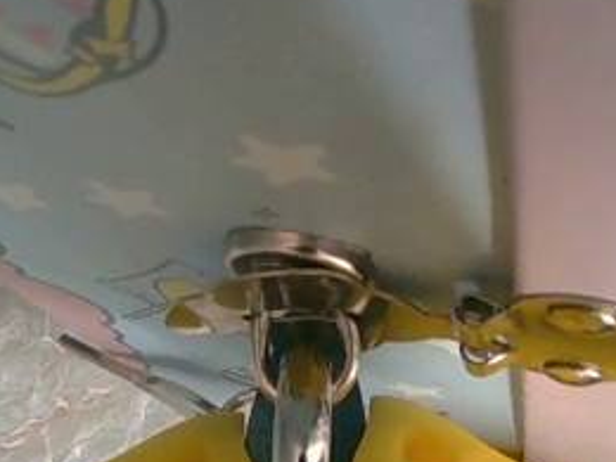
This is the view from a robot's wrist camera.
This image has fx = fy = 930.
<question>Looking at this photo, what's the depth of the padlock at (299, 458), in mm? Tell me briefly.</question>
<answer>The padlock at (299, 458) appears at a camera distance of 68 millimetres.</answer>
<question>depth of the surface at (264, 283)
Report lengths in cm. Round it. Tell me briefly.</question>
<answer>The distance from the camera to the surface at (264, 283) is 7 centimetres.</answer>
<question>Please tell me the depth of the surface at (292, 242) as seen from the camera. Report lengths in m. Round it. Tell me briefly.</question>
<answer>Measured from the camera, the surface at (292, 242) is 0.07 metres away.</answer>
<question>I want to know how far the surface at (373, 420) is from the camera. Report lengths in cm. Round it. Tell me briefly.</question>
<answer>From where the picture was taken, the surface at (373, 420) is about 9 centimetres away.</answer>
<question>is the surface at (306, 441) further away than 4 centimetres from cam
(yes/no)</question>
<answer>Yes.</answer>
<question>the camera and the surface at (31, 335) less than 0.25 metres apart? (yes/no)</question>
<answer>Yes.</answer>
